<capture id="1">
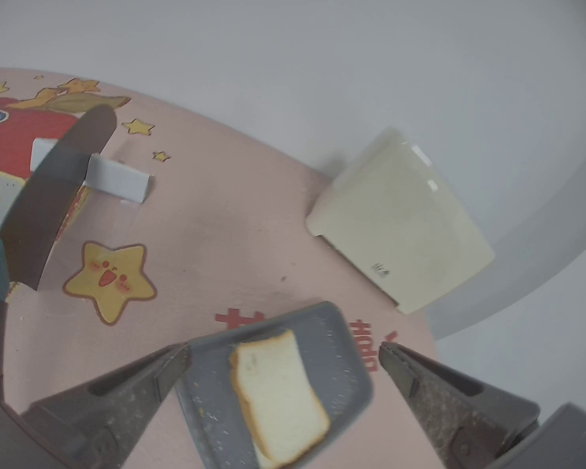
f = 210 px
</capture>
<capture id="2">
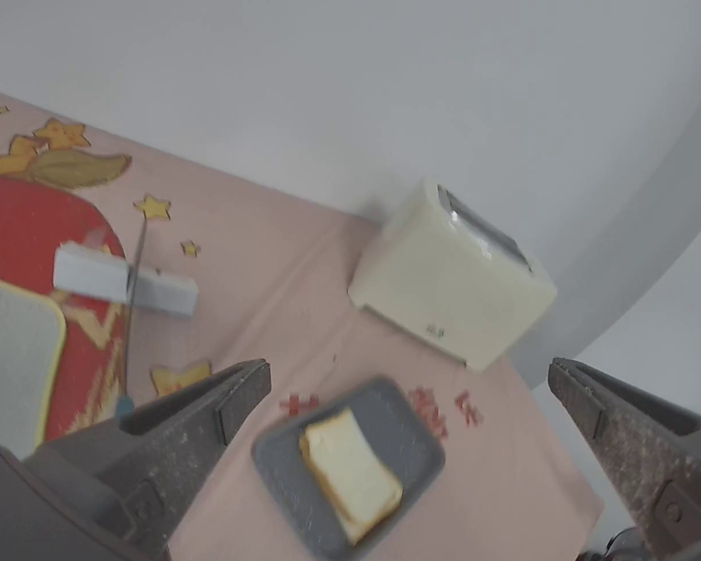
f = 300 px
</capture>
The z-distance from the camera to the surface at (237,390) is nine centimetres.
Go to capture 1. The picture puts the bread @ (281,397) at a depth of twelve centimetres.
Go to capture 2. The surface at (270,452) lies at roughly twenty-one centimetres from the camera.
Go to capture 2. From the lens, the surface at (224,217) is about thirty-six centimetres away.
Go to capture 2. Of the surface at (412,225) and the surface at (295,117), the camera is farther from the surface at (295,117).
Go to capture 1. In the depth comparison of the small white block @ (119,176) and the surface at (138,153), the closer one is the small white block @ (119,176).
